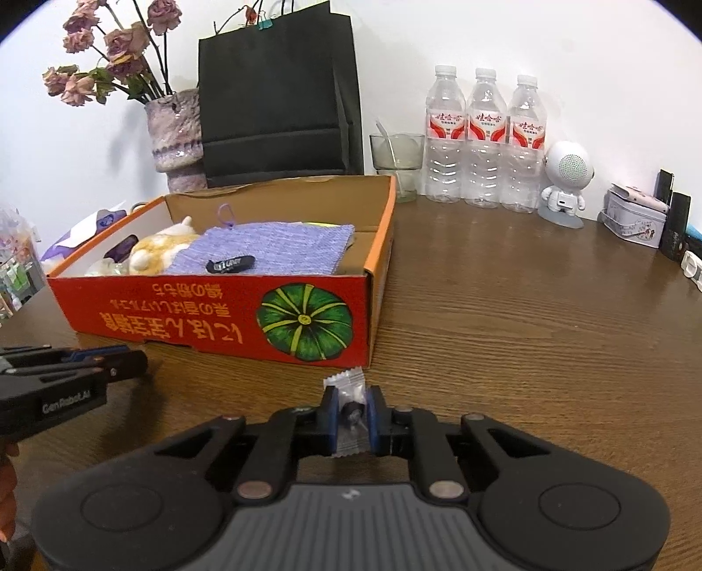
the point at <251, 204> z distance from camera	38.6 cm
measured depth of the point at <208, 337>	21.4 cm
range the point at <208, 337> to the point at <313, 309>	8.7 cm
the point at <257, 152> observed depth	45.7 cm
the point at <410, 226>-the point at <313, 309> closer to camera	the point at <313, 309>
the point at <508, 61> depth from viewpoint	35.4 cm
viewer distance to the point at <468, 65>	38.1 cm
